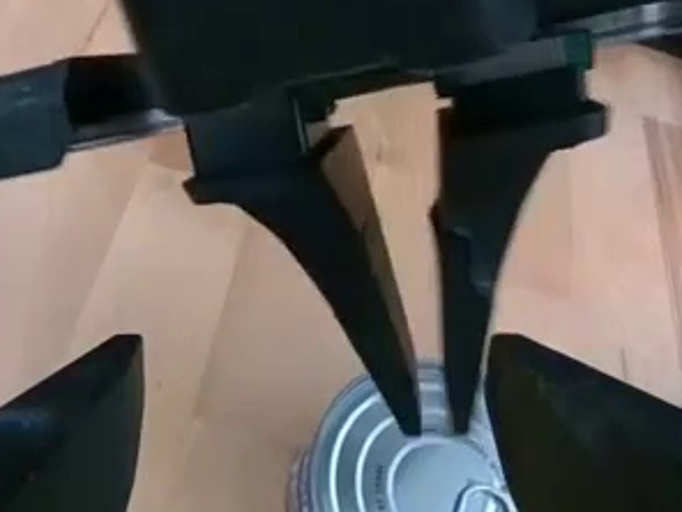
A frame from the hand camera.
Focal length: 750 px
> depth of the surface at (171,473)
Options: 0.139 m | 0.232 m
0.232 m
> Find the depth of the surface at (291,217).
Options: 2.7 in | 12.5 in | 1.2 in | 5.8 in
5.8 in
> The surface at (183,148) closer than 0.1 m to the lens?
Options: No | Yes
No
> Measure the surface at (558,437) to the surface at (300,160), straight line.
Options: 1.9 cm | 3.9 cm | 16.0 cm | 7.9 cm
7.9 cm
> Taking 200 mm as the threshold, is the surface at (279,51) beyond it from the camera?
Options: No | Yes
No
